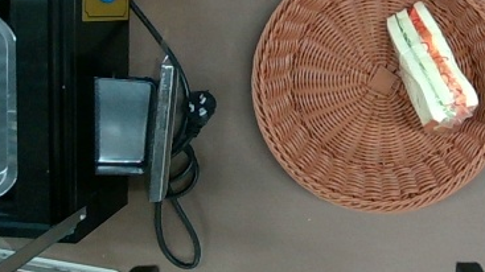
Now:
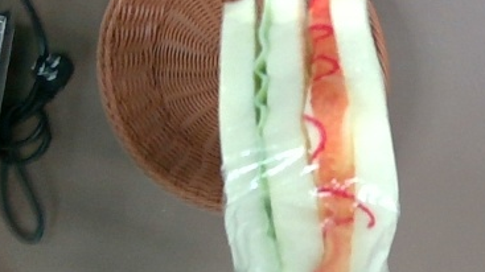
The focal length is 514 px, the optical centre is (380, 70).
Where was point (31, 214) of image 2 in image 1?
[187, 242]
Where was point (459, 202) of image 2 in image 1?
out of view
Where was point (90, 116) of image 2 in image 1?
[234, 145]
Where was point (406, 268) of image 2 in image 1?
out of view
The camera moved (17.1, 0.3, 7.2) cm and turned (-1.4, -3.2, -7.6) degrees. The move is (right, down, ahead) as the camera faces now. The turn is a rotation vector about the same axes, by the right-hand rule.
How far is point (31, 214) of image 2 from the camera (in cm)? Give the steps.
In image 1: (187, 242)
Lens distortion: small
Corrected for the turn = (187, 242) rotated by (1.4, 3.2, 7.6) degrees = (201, 201)
Disparity in x = 201 - 31 = 170 px
Pixels from centre = 201 - 380 = -179 px
Depth = (focal length * move right - pixels from centre * move ahead) / disparity = (514 * 17.1 - (-179) * 7.2) / 170 = (8789.4 - (-1288.8)) / 170 = 10078.2 / 170 = 59.3 cm
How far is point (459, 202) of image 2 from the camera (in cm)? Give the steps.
In image 1: out of view, so can't triangulate
Estimated depth ~ 55.6 cm
